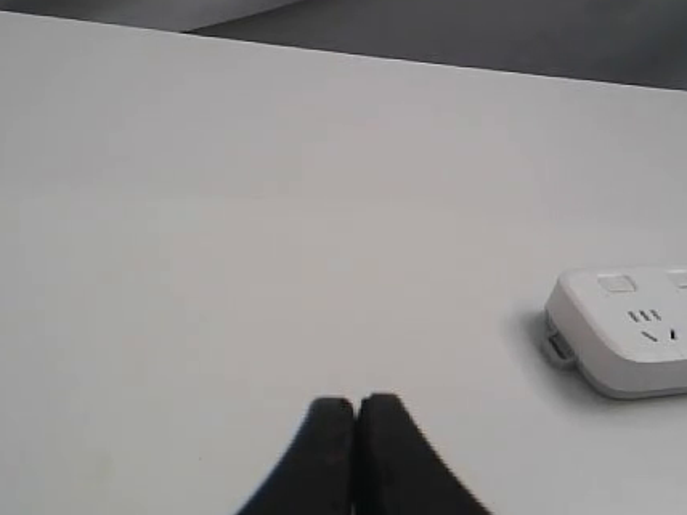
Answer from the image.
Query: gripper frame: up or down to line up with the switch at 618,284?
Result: down
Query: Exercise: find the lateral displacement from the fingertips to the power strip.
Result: right: 14.0 centimetres
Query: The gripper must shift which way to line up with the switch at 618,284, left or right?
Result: right
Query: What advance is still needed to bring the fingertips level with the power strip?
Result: roughly 24.2 centimetres
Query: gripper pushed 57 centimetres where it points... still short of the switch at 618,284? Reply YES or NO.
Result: NO
